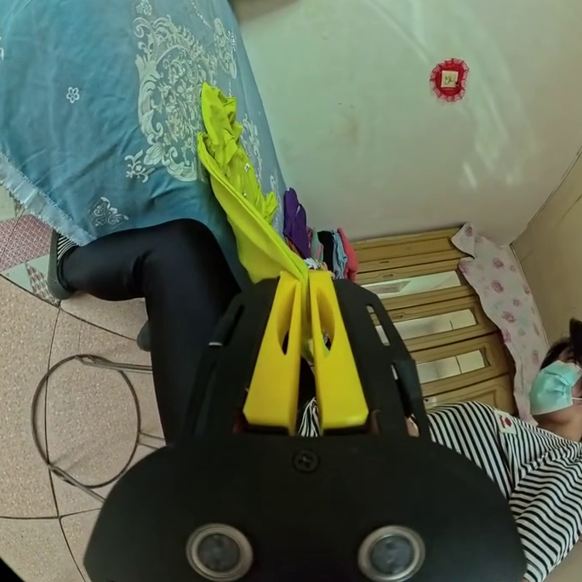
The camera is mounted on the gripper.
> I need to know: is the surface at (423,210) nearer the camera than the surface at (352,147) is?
No.
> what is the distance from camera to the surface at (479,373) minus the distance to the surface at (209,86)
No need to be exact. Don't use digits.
One hundred seventy-one centimetres.
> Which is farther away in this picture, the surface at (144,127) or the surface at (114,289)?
The surface at (114,289).
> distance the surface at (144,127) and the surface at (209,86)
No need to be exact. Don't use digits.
Forty-nine centimetres.
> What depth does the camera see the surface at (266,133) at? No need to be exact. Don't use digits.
One hundred seventy-three centimetres.
